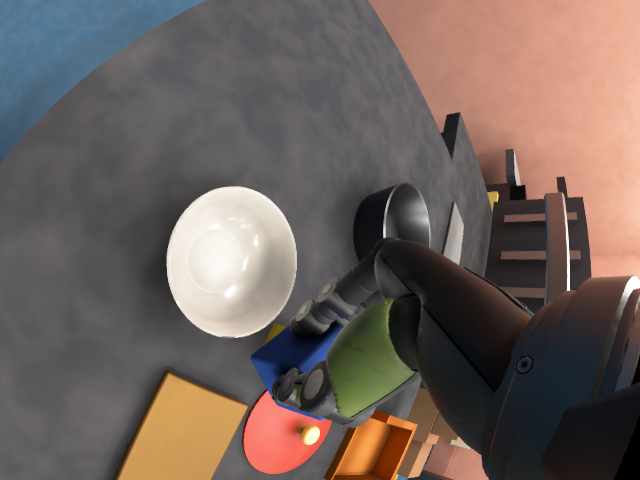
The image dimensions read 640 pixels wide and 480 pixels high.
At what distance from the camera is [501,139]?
110.02 inches

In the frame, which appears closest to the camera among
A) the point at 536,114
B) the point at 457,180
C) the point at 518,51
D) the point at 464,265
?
the point at 457,180

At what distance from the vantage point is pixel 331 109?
0.385 metres

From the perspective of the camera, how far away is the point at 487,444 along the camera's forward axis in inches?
1.85

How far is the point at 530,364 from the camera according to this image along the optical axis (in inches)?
1.72

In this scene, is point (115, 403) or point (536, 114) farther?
point (536, 114)

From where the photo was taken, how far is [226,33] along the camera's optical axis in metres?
0.262

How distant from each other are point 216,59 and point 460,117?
1044mm

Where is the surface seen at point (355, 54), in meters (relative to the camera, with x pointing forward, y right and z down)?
(0.435, 0.060, -0.316)

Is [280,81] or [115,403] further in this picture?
[280,81]

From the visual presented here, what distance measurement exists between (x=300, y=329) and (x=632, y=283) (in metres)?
0.157

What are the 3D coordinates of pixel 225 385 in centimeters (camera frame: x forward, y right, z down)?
(26.2, -9.5, 14.6)

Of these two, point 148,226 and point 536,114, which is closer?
point 148,226

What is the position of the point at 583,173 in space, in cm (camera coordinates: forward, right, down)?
(246.3, 310.9, -78.5)

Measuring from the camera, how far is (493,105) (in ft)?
8.273

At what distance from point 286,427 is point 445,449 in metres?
4.103

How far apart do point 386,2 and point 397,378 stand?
311.9 cm

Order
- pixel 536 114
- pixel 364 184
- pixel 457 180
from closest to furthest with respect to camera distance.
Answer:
pixel 364 184 < pixel 457 180 < pixel 536 114

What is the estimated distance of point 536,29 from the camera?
164.2 cm

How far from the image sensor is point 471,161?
3.522 feet

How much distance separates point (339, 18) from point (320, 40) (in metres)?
0.095

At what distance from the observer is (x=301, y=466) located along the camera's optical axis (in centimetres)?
33.0

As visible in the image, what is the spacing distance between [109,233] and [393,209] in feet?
1.348
